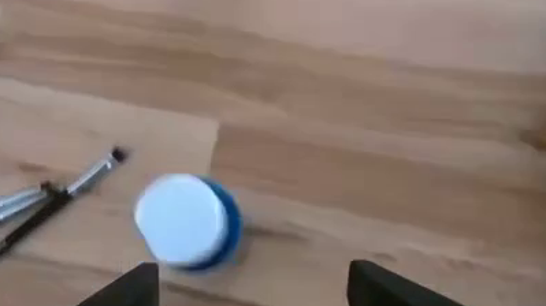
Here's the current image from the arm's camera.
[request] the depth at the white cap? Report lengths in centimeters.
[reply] approx. 13 centimeters
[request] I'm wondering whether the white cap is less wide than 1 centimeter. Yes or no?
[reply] no
